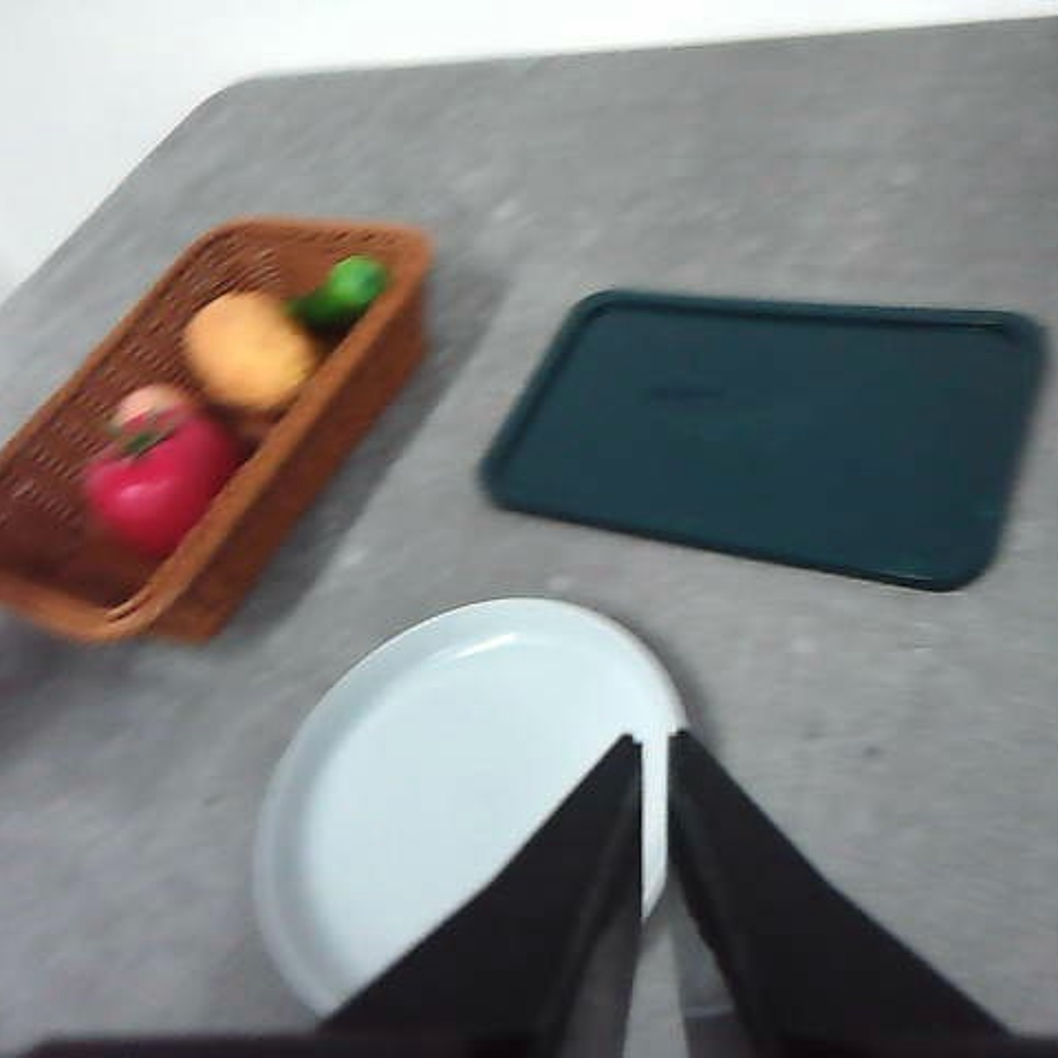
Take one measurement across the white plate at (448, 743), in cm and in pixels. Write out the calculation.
Real span ~ 18.6 cm
Edge pixels: (257, 853), (682, 720)
Span in the image = sqrt((682 - 257)**2 + (853 - 720)**2) = 445 px
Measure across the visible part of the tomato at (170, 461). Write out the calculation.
Real span ~ 7.7 cm
Edge pixels: (111, 531), (208, 417)
Span in the image = sqrt((208 - 111)**2 + (531 - 417)**2) = 150 px
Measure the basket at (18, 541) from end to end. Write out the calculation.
Real span ~ 28.6 cm
Edge pixels: (36, 623), (388, 225)
Span in the image = sqrt((388 - 36)**2 + (623 - 225)**2) = 531 px
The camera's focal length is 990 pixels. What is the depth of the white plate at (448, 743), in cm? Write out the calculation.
Depth = focal length * real span / span in the image = 990 * 18.6 / 445 = 41.4 cm
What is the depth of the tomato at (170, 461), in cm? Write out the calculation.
Depth = focal length * real span / span in the image = 990 * 7.7 / 150 = 50.8 cm
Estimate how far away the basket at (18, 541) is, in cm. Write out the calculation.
Depth = focal length * real span / span in the image = 990 * 28.6 / 531 = 53.3 cm
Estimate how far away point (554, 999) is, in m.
0.07
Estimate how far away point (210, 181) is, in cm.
84.5
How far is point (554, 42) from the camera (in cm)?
79.8
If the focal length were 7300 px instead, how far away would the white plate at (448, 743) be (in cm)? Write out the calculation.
Depth = focal length * real span / span in the image = 7300 * 18.6 / 445 = 305.1 cm
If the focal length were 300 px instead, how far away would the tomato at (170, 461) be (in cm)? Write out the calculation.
Depth = focal length * real span / span in the image = 300 * 7.7 / 150 = 15.4 cm
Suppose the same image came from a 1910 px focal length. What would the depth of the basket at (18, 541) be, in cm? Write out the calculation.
Depth = focal length * real span / span in the image = 1910 * 28.6 / 531 = 102.9 cm
